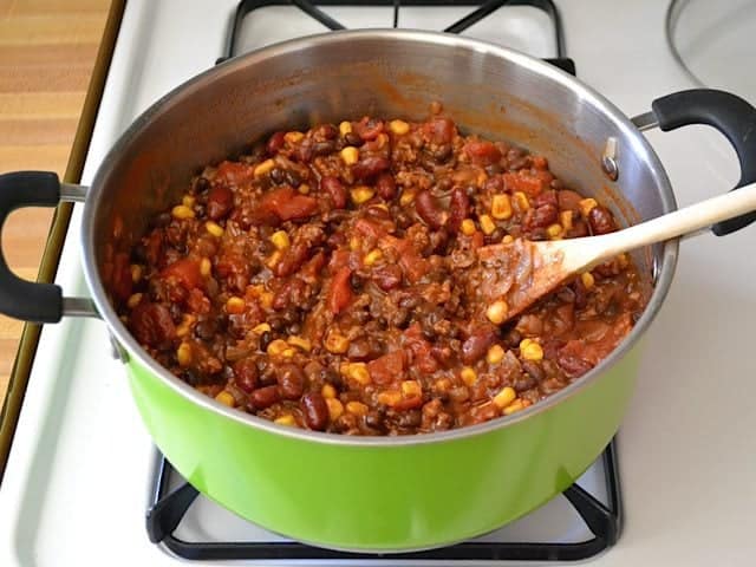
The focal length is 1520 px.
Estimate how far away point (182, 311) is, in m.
0.76
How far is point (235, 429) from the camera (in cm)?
62.2
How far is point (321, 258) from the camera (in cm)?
77.9
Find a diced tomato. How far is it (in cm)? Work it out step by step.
Position in the image: (286, 204)
Opposite edges: (258, 204), (317, 204)
Size in pixels = 317 - 258 = 59 px
Physical size ≈ 3.1 cm
Depth = focal length * physical size / size in pixels = 1520 * 3.1 / 59 = 79.9 cm
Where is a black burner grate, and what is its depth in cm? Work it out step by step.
Position in the image: (458, 552)
Opposite edges: (150, 534), (618, 530)
Size in pixels = sqrt((618 - 150)^2 + (534 - 530)^2) = 468 px
Physical size ≈ 21.6 cm
Depth = focal length * physical size / size in pixels = 1520 * 21.6 / 468 = 70.2 cm
